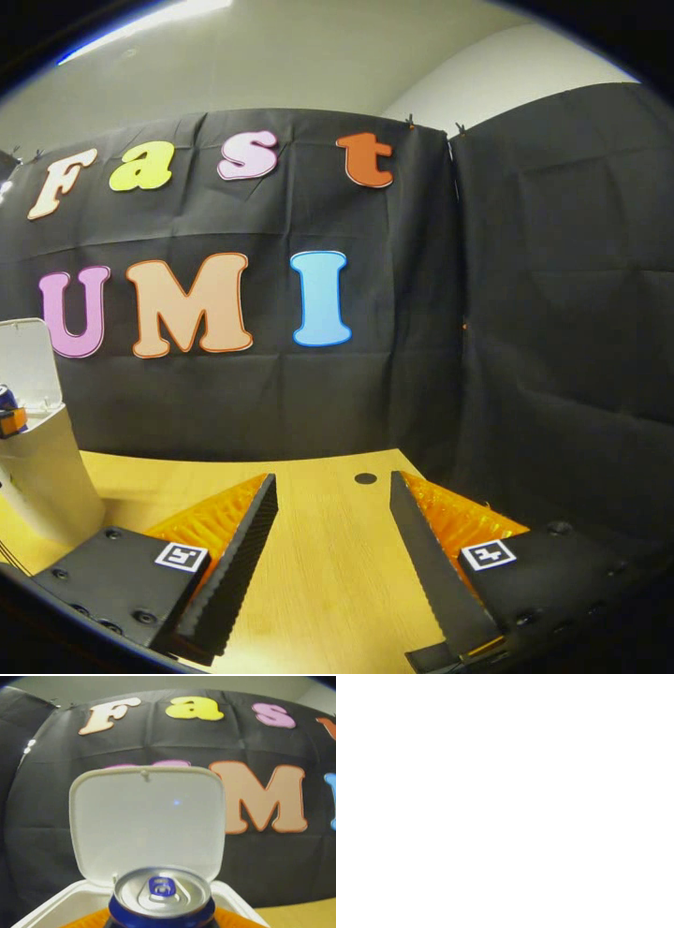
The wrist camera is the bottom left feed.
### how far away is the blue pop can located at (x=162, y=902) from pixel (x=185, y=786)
168 mm

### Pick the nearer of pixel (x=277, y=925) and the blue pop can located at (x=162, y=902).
The blue pop can located at (x=162, y=902)

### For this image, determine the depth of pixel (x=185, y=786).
231 mm

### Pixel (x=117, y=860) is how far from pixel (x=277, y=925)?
526 mm

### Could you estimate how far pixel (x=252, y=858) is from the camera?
541 mm

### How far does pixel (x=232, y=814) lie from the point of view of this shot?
560 mm

